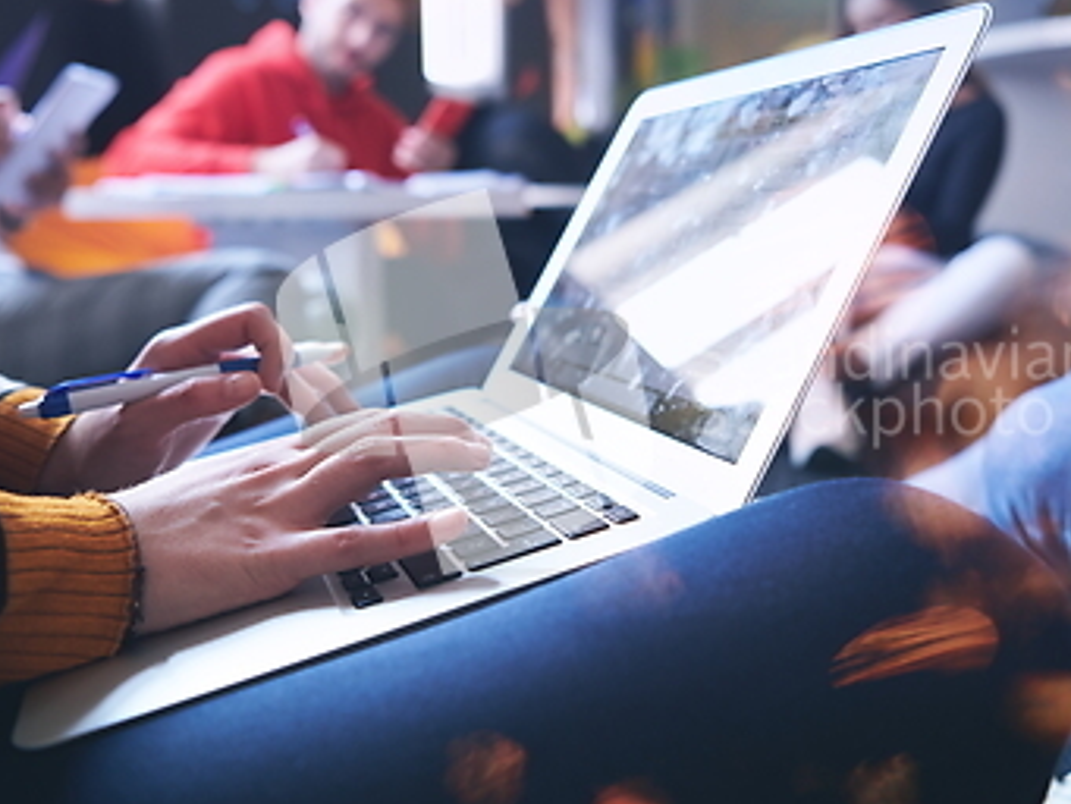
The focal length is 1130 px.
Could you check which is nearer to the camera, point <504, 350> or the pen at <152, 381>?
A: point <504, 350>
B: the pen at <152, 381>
B: the pen at <152, 381>
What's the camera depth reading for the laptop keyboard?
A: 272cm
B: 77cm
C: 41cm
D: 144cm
C: 41cm
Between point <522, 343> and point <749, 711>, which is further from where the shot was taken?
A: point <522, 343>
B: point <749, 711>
A: point <522, 343>
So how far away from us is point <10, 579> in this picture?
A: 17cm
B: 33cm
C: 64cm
B: 33cm
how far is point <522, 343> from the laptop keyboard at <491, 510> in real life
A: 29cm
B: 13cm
B: 13cm
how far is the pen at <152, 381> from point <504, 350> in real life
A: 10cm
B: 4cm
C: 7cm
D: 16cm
D: 16cm
